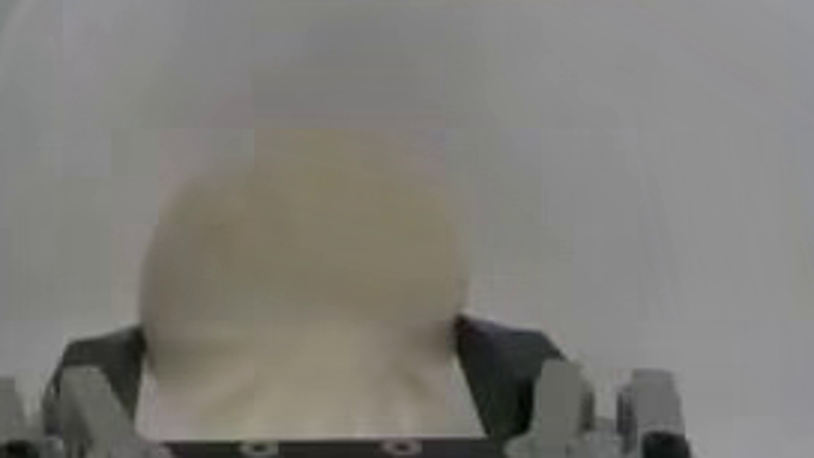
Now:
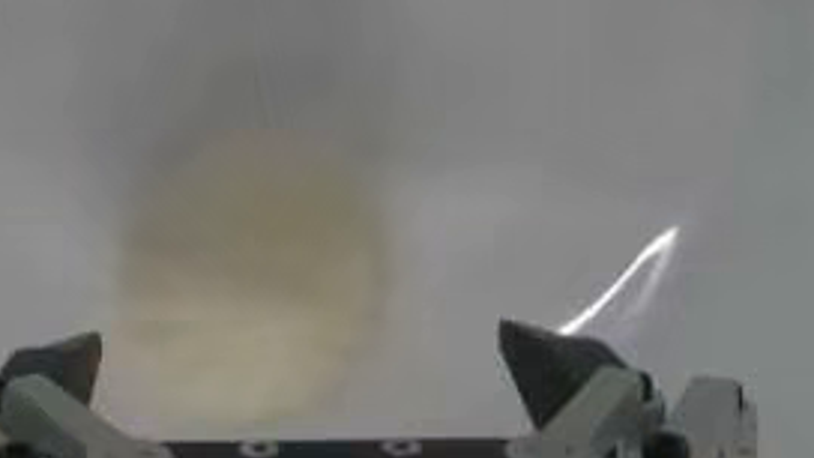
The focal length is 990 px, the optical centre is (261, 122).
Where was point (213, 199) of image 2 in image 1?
out of view
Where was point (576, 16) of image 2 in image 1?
out of view
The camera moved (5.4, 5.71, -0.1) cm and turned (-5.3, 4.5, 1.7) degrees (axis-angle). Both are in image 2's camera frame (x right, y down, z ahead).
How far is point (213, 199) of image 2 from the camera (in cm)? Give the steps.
Same point in image 1: out of view, so can't triangulate
Depth ≈ 29.3 cm
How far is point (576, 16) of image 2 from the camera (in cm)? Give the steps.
Same point in image 1: out of view, so can't triangulate
Depth ≈ 30.8 cm
